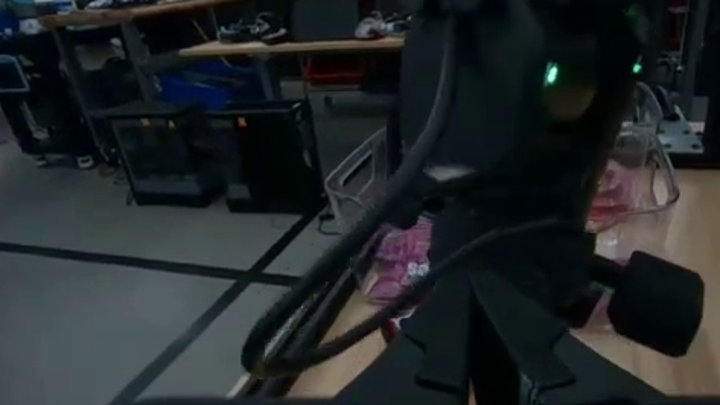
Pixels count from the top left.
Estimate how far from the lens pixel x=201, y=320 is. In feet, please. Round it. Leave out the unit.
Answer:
6
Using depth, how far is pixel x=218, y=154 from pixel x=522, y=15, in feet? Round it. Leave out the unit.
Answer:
8
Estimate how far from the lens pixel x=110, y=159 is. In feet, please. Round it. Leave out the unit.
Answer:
11
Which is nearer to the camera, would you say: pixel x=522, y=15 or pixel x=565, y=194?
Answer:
pixel x=522, y=15
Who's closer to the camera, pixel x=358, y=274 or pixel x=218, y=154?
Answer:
pixel x=358, y=274
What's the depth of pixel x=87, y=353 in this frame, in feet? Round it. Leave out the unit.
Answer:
6
